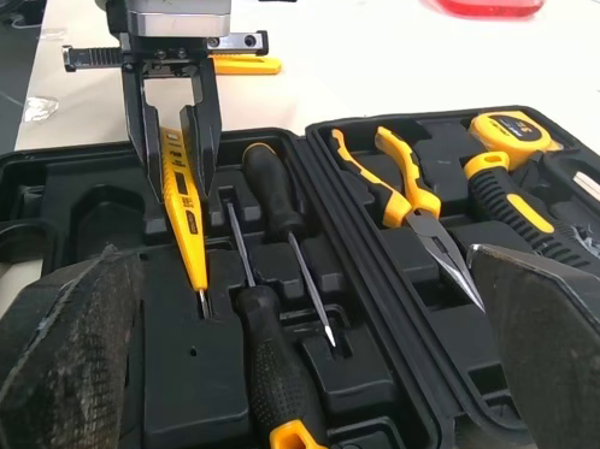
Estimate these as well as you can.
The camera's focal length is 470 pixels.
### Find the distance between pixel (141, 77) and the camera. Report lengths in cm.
24.3

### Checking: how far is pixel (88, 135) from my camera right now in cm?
35.6

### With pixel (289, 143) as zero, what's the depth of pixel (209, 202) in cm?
-4.3

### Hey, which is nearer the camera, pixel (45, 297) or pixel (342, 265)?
pixel (45, 297)

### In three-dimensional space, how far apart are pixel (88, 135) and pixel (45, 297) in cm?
32.5

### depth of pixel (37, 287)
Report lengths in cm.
7.0

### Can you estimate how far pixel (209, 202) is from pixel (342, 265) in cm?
8.6

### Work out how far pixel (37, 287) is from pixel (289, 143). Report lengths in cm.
25.2

